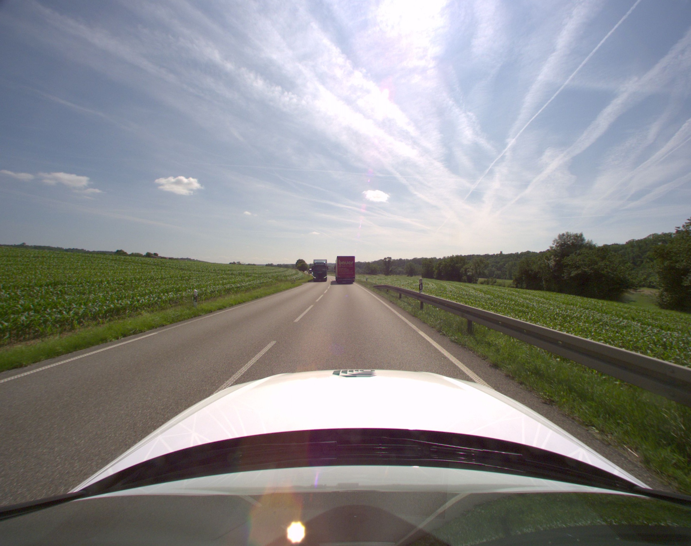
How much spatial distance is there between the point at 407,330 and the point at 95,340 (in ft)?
24.0

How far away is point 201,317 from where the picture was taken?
9.42m

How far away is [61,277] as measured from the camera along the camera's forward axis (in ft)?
67.1

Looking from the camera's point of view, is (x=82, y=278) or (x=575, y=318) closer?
(x=575, y=318)

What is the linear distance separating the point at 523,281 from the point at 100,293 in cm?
9162

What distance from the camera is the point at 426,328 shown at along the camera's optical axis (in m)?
6.93

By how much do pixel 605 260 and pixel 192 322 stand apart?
56.8 metres

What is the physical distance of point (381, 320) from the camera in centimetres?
814

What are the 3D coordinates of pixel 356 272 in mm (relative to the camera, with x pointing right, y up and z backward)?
(826, -67, -36259)

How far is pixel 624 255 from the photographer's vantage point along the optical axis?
42.2m

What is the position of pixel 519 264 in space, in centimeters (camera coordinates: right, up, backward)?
(4708, 180, -7193)

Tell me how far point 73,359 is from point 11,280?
20.4 metres

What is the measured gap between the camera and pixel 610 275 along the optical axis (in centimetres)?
3947

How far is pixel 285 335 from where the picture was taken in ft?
21.0

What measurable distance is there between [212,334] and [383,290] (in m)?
13.3

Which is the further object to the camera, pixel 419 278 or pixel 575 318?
pixel 575 318

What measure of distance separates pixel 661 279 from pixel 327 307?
4491 cm

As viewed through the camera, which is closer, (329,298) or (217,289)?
(329,298)

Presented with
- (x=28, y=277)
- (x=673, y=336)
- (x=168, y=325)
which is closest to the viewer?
(x=168, y=325)

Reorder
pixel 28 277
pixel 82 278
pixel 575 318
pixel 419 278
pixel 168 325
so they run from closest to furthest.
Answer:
pixel 168 325 → pixel 419 278 → pixel 575 318 → pixel 28 277 → pixel 82 278

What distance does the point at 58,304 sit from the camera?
1153cm

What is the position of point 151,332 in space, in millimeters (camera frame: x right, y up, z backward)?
(-5468, -1642, -7091)

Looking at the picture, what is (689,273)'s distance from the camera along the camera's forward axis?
83.8 feet
